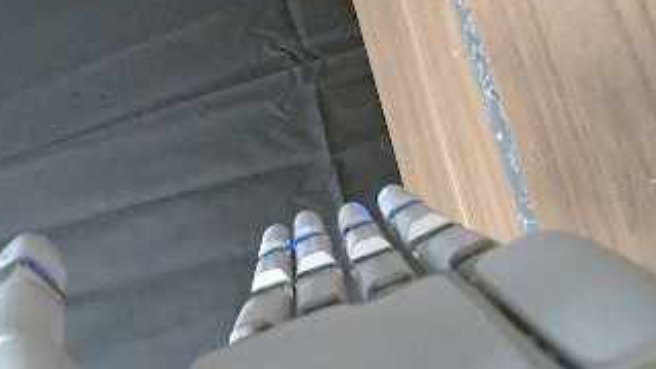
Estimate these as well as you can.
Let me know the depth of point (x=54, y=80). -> It's 55.4 cm away.
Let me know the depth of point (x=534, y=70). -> It's 22.2 cm away.
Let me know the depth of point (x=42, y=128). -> It's 54.4 cm away.
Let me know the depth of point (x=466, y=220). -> It's 35.7 cm away.
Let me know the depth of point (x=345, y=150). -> It's 53.7 cm away.
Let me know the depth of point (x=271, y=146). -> It's 53.9 cm away.
